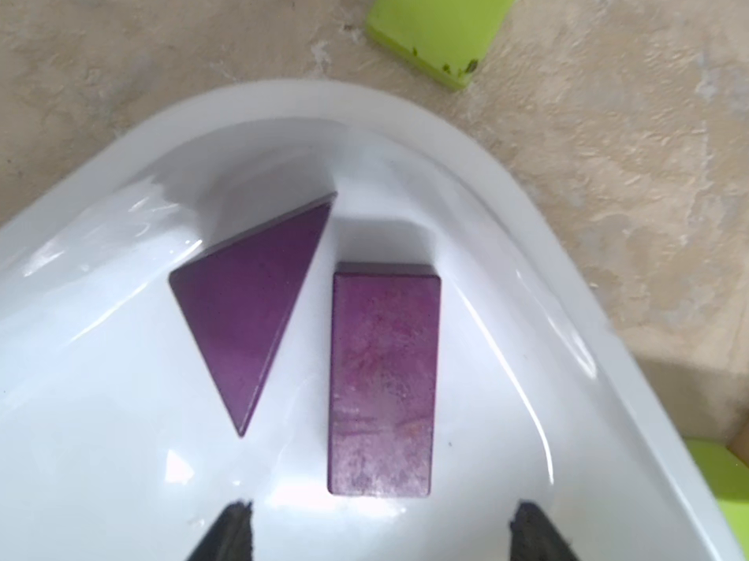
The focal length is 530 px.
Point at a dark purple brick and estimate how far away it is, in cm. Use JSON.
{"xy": [385, 313], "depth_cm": 13.7}
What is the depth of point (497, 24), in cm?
12.8
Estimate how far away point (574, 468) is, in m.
0.15
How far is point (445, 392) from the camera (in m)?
0.16
